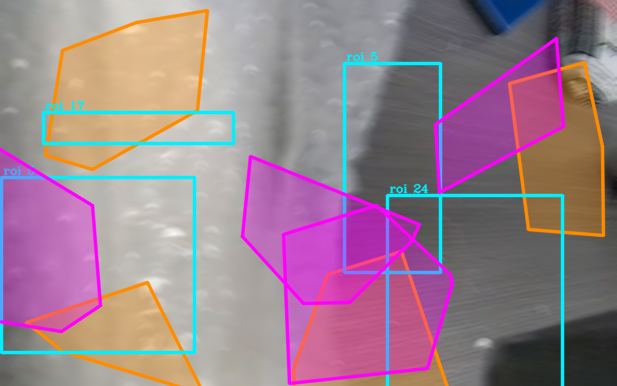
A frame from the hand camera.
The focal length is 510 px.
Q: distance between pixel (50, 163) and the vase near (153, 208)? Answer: 2.3 cm
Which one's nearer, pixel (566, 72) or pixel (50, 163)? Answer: pixel (50, 163)
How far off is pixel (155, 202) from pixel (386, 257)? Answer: 18.4 cm
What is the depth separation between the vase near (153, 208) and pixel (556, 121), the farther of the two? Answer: 39.8 cm
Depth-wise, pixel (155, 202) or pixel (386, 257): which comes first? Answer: pixel (155, 202)
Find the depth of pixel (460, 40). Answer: 41.0 cm
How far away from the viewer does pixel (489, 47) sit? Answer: 44.3 cm
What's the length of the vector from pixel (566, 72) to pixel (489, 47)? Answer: 10.8 cm
